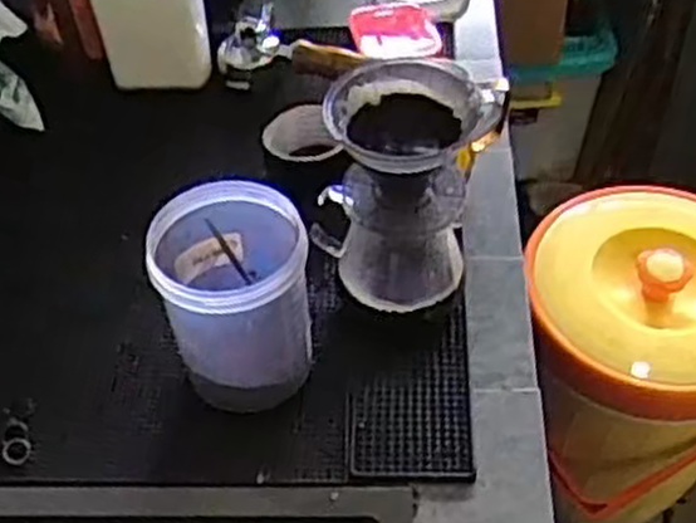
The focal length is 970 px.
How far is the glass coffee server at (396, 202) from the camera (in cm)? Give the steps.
Edge pixels: (407, 59), (407, 314)
Actual size ≈ 20.0 cm
Apparent size = 314 − 59 = 255 px
Distance = focal length × actual size / apparent size = 970 × 20.0 / 255 = 76.1 cm
